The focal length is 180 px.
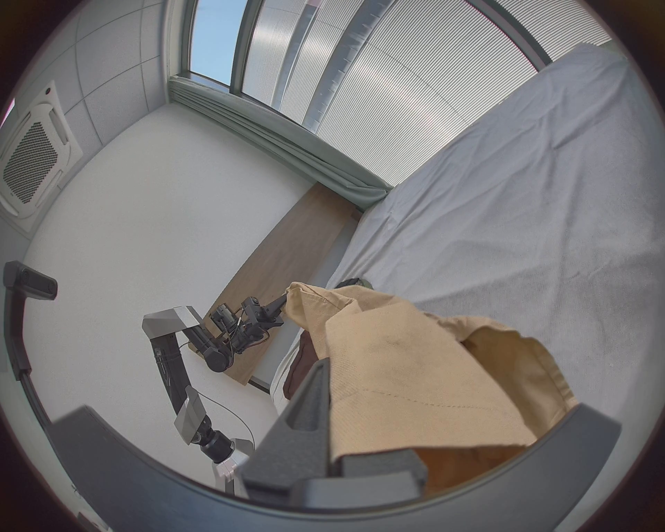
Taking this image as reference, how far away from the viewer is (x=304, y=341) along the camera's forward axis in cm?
63.3

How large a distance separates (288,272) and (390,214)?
0.68 metres

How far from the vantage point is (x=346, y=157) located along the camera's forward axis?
114.1 centimetres

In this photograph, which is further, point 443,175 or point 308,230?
point 308,230

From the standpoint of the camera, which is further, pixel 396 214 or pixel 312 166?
pixel 312 166

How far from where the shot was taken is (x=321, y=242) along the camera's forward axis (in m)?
1.25

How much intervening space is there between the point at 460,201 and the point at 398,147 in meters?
0.84

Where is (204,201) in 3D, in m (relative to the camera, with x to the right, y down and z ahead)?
(-0.885, -0.452, 1.047)

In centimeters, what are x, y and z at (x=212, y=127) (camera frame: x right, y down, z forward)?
(-110.6, -128.3, 121.5)

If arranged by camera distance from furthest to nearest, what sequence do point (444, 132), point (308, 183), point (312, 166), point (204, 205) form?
point (308, 183) → point (312, 166) → point (204, 205) → point (444, 132)

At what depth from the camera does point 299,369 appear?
1.876ft

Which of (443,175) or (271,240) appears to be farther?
(271,240)

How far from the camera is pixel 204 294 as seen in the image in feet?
2.96

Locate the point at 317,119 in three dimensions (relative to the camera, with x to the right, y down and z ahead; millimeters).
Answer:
(-106, -1056, 1070)

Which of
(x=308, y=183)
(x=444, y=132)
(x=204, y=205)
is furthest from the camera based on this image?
(x=308, y=183)

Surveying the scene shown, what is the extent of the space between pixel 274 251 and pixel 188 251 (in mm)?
553

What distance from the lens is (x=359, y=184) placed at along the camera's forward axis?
1244 millimetres

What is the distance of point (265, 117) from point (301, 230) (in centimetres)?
92.0

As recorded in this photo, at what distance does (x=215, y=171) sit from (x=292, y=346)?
4.444 feet

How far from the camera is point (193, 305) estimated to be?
85.5cm

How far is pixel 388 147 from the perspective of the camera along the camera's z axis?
1.03 meters

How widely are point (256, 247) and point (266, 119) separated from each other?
977mm

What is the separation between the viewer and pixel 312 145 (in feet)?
3.73
